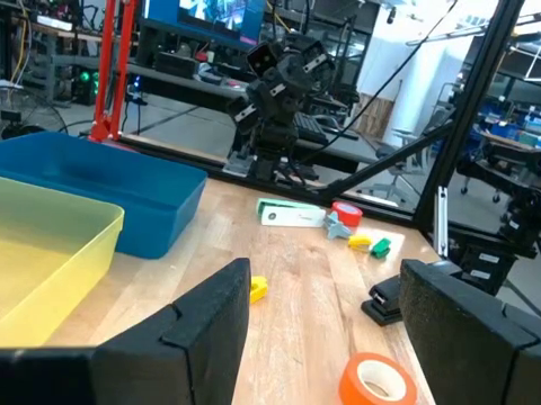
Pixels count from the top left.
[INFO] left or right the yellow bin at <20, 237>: left
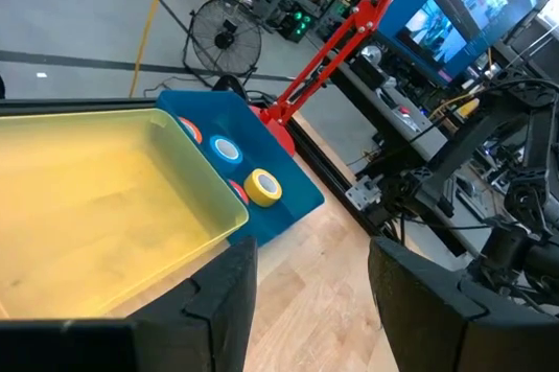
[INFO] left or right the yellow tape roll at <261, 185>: left
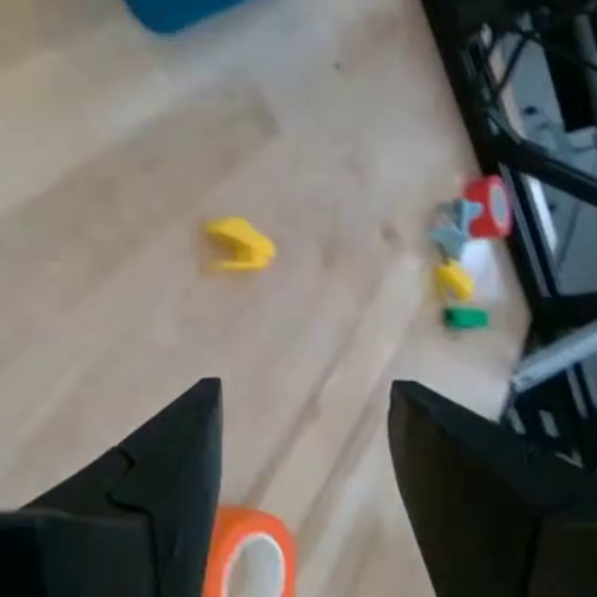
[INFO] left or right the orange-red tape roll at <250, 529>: left
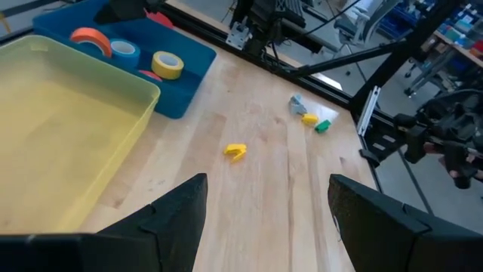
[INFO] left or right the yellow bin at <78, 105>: left
